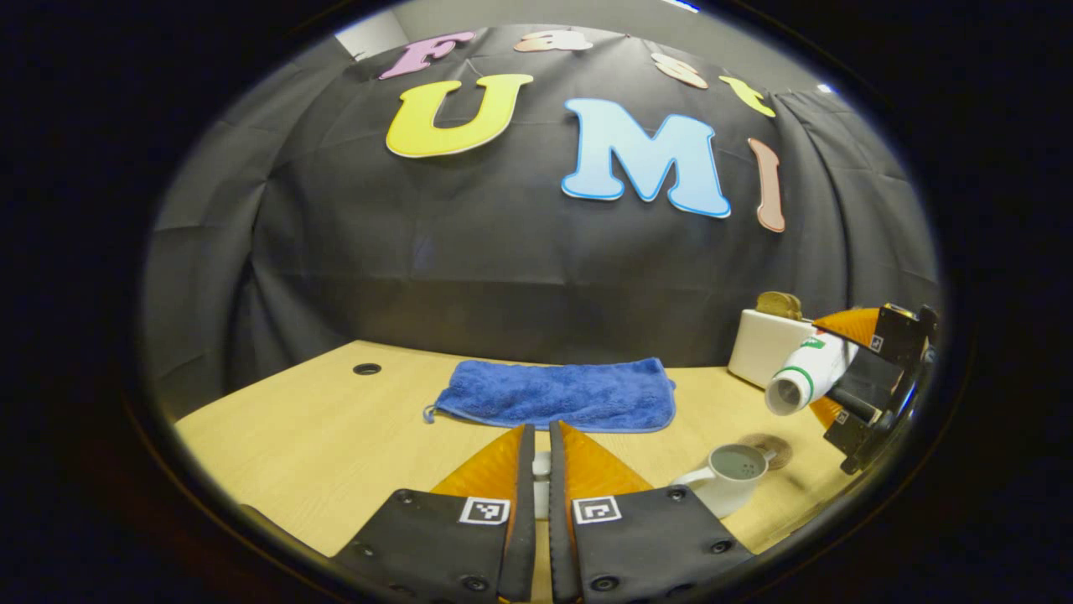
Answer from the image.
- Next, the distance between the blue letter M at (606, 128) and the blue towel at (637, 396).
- Somewhere around 0.659 metres.
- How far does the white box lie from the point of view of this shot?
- I'd estimate 0.454 metres.
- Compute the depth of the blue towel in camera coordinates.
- 0.397 metres or so.
